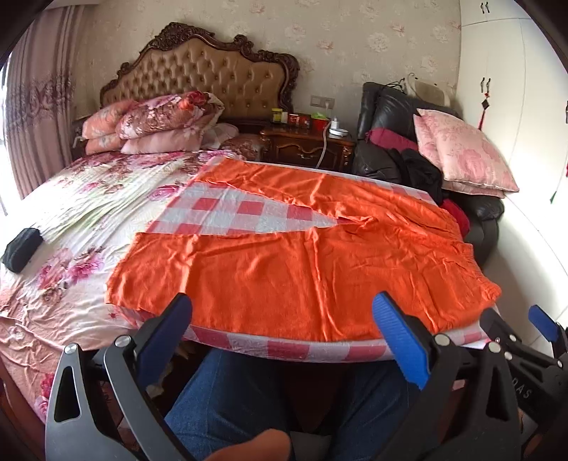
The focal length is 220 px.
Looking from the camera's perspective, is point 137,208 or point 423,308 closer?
point 423,308

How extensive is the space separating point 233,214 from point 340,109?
1.44 metres

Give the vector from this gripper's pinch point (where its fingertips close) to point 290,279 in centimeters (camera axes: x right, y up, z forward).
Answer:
(1.3, -4.0, 22.2)

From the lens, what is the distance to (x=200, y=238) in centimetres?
40.8

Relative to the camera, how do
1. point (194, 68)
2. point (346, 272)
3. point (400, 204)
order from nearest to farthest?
1. point (346, 272)
2. point (400, 204)
3. point (194, 68)

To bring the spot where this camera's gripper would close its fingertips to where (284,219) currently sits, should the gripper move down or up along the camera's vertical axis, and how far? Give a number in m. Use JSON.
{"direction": "up", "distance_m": 0.065}

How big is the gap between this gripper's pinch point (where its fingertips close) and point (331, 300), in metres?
0.22

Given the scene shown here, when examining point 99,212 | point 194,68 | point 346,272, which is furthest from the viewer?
point 194,68

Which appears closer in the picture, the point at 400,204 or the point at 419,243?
the point at 419,243

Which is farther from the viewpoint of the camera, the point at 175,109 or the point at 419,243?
the point at 175,109

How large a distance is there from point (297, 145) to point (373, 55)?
1005mm

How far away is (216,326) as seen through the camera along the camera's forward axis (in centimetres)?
27.6

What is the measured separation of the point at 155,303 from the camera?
0.943ft

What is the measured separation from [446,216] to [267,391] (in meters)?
0.66

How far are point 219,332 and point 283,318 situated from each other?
3.65 inches

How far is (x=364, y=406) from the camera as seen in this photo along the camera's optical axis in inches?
10.34

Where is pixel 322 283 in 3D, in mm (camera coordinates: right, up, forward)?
(64, -81, 346)

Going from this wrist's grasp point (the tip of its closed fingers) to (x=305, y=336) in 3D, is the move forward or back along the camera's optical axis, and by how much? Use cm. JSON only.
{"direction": "forward", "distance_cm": 14.6}

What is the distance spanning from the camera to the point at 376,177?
2.803 feet

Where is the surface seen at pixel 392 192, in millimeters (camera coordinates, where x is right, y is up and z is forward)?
(341, 129, 614)

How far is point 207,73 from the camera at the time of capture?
1323mm

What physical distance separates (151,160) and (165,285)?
1131 mm

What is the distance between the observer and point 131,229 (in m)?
0.61

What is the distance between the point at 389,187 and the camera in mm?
679

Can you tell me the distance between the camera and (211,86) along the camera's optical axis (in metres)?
1.39

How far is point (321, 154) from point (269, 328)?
1.18 meters

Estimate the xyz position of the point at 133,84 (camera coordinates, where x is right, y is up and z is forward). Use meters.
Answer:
(-1.429, 1.424, 1.355)
